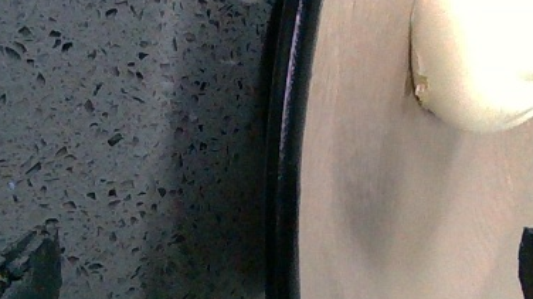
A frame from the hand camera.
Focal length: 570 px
Say whether the arm needs to shift left or right to align with the large round beige-tan plate near (374, 197).
Answer:
right
What is the projected distance from the fingertips to the large round beige-tan plate near (374, 197) along the approach direction?
Answer:
2.1 inches
